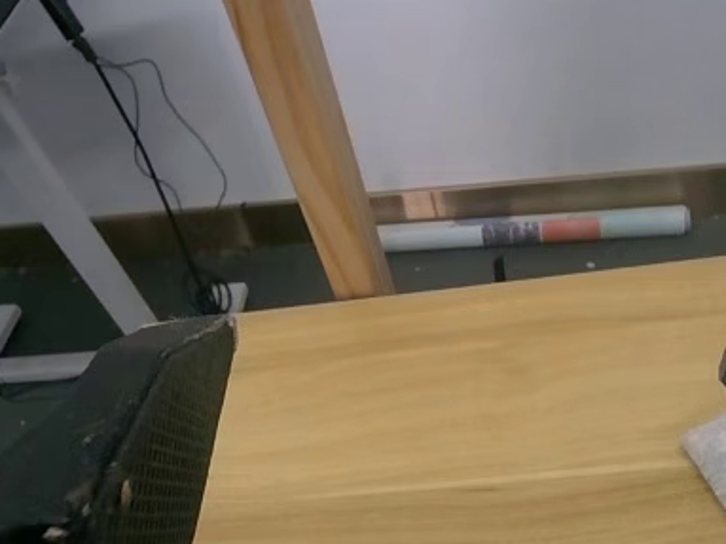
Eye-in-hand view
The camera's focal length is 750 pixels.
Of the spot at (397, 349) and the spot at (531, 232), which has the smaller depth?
spot at (397, 349)
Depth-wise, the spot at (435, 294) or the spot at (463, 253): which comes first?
spot at (435, 294)
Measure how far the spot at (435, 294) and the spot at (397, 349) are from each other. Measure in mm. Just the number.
36
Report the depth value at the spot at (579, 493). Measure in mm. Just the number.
278
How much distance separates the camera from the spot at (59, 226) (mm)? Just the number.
1008
